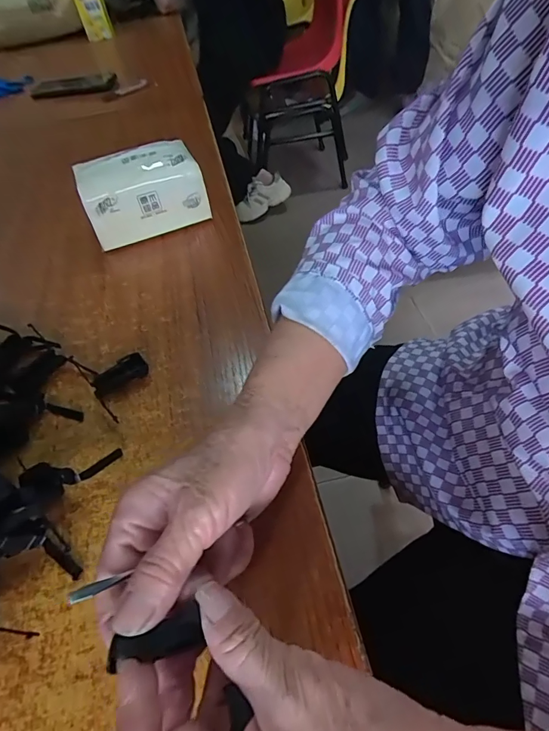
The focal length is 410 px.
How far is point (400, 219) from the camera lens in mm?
283

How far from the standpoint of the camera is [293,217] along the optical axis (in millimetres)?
1554

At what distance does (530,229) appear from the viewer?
0.707ft

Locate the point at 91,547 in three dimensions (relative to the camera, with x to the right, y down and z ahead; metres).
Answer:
(-0.121, 0.120, 0.269)

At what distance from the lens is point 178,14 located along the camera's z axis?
48.74 inches

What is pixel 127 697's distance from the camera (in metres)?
0.16

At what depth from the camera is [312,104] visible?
141.0 centimetres

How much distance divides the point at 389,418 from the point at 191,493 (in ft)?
0.96

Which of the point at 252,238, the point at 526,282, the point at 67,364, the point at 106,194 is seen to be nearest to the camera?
the point at 526,282

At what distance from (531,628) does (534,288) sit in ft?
0.81

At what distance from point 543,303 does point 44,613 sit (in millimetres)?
333

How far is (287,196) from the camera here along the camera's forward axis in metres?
1.48

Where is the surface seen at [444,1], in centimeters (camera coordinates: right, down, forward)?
(66.8, -143.3, 160.5)

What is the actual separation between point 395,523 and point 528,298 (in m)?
0.73

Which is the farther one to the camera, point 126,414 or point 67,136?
point 67,136

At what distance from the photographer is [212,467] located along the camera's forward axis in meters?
0.21

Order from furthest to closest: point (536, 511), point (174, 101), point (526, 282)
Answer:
point (174, 101) > point (536, 511) > point (526, 282)

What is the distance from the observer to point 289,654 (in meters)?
0.16

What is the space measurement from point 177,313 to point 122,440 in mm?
139

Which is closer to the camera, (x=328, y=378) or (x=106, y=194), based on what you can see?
(x=328, y=378)

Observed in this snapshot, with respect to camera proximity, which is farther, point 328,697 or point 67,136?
point 67,136

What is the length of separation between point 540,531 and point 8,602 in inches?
13.72

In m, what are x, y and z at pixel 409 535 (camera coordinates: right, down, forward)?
(0.270, 0.340, 0.815)
